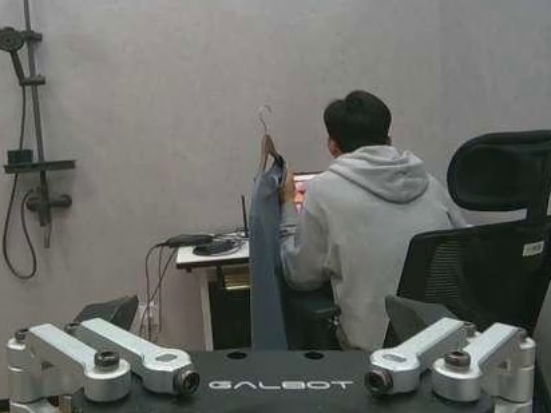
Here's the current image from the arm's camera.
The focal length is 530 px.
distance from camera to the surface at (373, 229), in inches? I'd say 52.5 inches.
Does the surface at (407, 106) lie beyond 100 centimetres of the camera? Yes
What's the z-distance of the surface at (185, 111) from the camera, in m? Maybe 2.266 metres.
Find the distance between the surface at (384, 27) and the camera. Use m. 2.360 metres from the camera.
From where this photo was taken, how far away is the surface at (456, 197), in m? Somewhere near 1.091 metres.
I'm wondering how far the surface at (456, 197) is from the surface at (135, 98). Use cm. Just about 156.1 centimetres.
